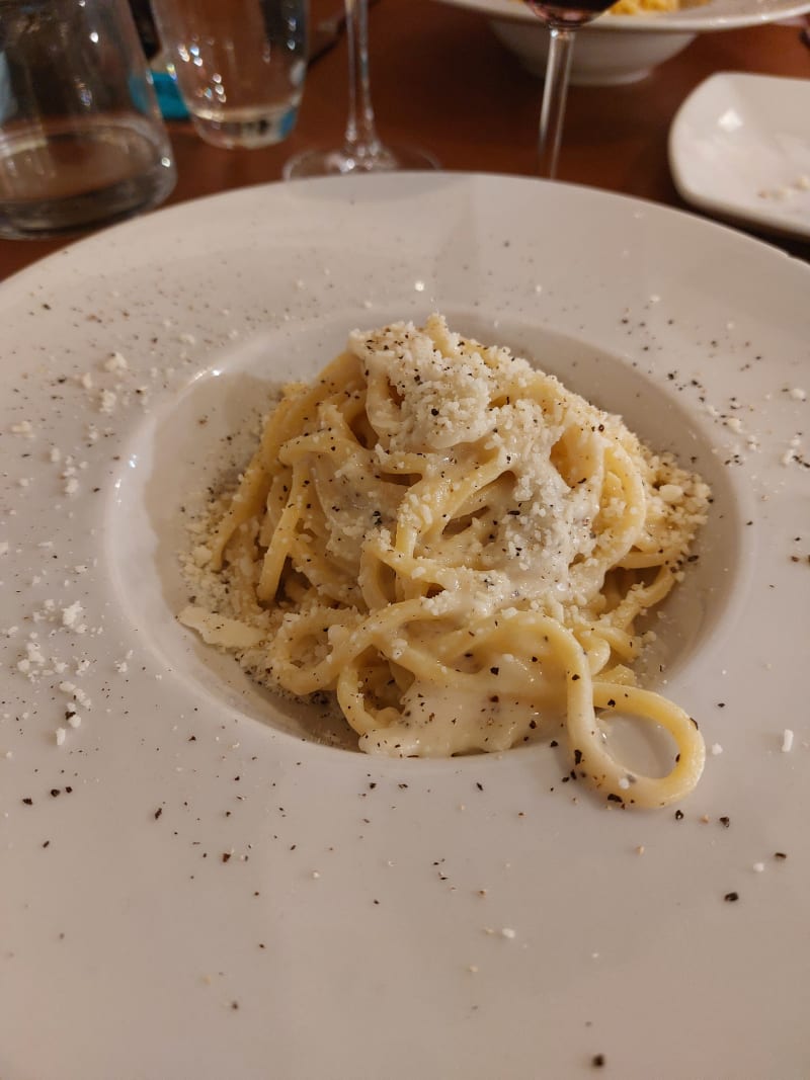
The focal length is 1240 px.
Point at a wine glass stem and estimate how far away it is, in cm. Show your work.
Pixel: (554, 99)
Opposite edges: (548, 177), (561, 28)
Span in pixels = sqrt((561 - 548)^2 + (177 - 28)^2) = 150 px
Physical span: about 6.3 cm
Distance = focal length * physical span / span in pixels = 1240 * 6.3 / 150 = 52.1 cm
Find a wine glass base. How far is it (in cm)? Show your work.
Pixel: (357, 161)
Opposite edges: (285, 166), (434, 158)
Span in pixels = sqrt((434 - 285)^2 + (166 - 158)^2) = 149 px
Physical span: about 7.4 cm
Distance = focal length * physical span / span in pixels = 1240 * 7.4 / 149 = 61.6 cm
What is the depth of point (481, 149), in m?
0.61
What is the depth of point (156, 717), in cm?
36.0
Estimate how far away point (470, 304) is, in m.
0.48
